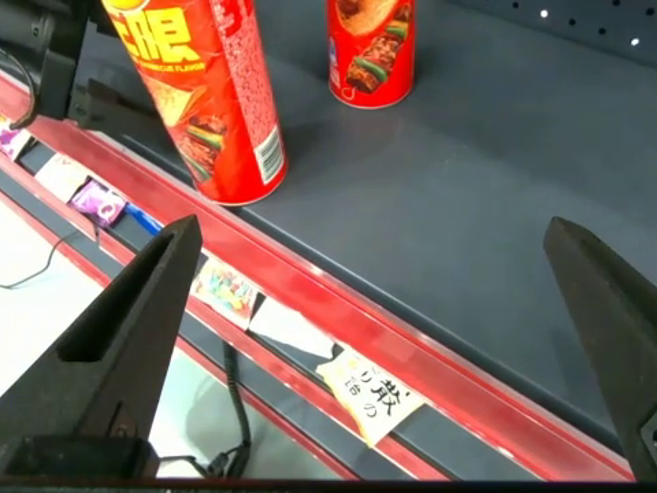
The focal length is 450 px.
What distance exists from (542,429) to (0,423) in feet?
0.769

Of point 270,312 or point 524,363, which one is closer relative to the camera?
point 524,363

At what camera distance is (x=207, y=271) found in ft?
2.416

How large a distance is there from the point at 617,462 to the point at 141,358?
0.227 m

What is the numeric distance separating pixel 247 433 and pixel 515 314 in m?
0.938

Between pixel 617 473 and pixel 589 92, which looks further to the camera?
pixel 589 92

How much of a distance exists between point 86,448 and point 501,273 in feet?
0.783

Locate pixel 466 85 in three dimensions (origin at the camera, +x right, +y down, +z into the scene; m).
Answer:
(0.108, -0.126, 0.352)

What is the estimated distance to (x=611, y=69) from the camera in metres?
0.355

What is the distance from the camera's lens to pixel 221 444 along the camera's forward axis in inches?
41.78

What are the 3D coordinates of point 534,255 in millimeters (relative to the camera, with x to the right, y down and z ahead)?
(123, 6, 266)

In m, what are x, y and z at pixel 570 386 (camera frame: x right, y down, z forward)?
(0.121, 0.071, 0.224)

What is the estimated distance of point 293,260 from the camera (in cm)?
27.8

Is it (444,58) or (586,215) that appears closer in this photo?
(586,215)

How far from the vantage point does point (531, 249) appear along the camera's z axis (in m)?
0.268

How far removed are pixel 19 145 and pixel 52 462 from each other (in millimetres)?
1057

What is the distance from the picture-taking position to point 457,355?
0.786 ft

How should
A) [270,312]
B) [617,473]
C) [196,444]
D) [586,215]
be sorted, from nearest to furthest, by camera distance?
[617,473], [586,215], [270,312], [196,444]

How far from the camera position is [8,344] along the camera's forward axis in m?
1.262

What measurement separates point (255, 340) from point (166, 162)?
1.372ft

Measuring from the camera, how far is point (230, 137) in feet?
0.814

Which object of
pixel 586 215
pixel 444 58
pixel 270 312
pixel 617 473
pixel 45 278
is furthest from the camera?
pixel 45 278

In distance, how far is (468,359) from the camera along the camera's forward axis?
23.9cm
